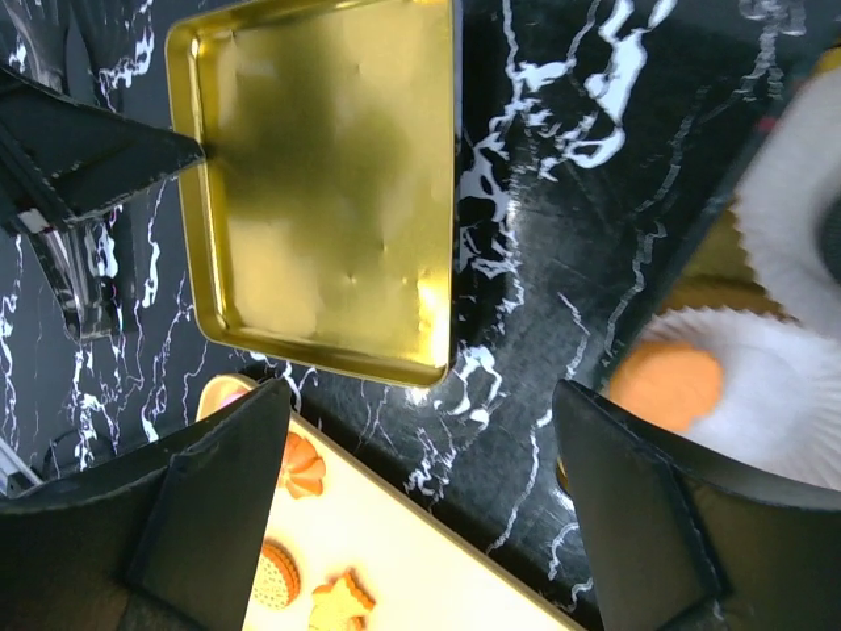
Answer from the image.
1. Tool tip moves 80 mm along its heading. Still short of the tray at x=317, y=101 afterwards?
yes
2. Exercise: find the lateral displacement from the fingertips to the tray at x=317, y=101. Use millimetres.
left: 50 mm
